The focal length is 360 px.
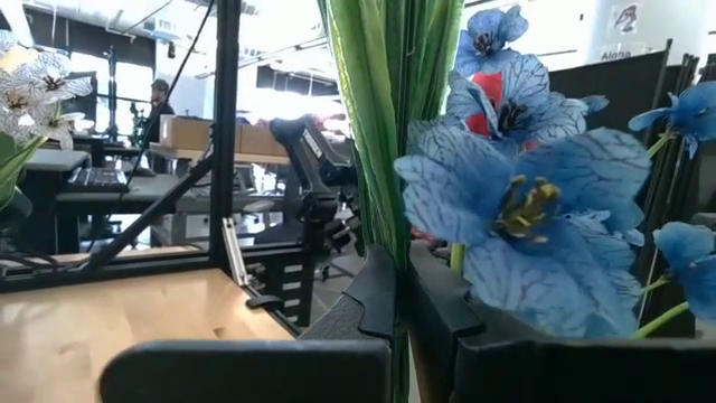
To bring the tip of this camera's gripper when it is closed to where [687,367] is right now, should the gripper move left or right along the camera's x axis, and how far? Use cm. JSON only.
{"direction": "right", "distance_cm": 2.1}

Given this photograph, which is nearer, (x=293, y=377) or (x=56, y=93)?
(x=293, y=377)

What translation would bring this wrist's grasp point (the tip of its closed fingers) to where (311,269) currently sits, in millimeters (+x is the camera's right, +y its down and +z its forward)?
(-140, 148, 838)

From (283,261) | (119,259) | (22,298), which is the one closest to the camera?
(22,298)

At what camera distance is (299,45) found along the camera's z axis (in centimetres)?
419.6

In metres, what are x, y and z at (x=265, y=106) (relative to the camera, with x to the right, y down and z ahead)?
(-1.091, -1.122, 4.136)

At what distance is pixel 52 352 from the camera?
17.28 inches

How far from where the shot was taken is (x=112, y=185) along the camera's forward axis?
1.15 m

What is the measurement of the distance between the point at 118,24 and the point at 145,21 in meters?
0.30

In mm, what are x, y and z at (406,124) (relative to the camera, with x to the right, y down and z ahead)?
(12, -22, 98)

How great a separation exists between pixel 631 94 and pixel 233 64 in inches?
76.52

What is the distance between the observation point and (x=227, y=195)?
2.536 feet

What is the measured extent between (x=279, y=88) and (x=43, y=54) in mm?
4174

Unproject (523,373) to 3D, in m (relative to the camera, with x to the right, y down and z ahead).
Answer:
(0.017, 0.018, 0.039)

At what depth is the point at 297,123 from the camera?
3.273ft

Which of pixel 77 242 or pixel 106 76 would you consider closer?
pixel 77 242

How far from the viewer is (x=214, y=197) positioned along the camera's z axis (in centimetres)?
76.7

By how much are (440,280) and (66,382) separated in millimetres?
494

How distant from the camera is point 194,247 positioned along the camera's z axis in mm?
841

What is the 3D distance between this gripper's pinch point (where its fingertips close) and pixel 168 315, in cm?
56.8

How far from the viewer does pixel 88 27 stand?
13.096 feet

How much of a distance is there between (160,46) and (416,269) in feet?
16.75

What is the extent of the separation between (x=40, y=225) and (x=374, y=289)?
1349 mm

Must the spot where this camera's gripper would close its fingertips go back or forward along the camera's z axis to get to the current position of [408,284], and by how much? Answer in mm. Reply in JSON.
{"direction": "back", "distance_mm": 22}

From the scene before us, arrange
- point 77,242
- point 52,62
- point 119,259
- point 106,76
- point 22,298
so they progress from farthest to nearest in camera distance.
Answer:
point 106,76 > point 77,242 > point 119,259 > point 22,298 > point 52,62

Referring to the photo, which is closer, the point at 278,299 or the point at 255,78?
the point at 278,299

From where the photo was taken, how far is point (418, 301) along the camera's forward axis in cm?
7.9
